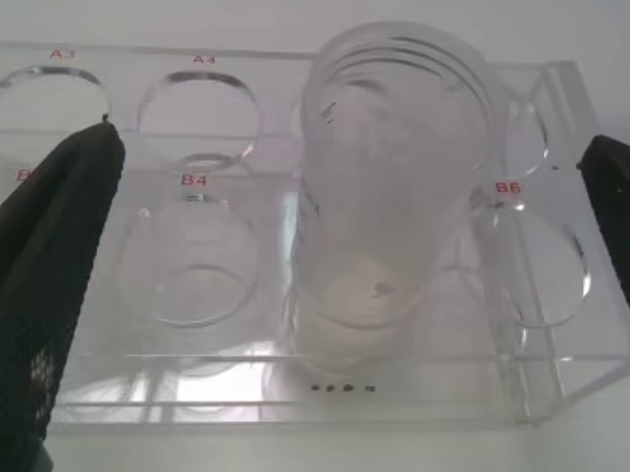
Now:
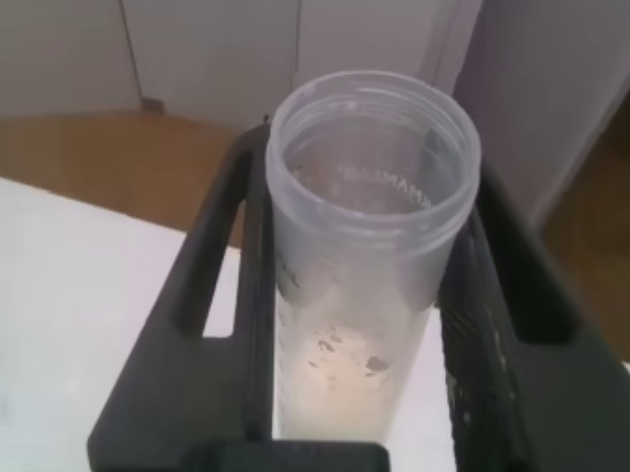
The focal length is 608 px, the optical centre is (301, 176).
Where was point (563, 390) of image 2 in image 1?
on the gripper
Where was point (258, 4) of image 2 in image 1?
out of view
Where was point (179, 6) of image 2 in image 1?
out of view
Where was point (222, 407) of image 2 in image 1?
on the gripper
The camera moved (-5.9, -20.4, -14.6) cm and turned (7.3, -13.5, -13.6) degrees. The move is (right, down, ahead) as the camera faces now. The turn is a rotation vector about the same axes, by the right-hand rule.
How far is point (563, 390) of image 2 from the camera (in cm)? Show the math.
Same point in image 1: it moves with the camera, so can't triangulate
Depth ≈ 7.1 cm
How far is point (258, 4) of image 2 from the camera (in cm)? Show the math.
Same point in image 1: out of view, so can't triangulate
Depth ≈ 121.0 cm
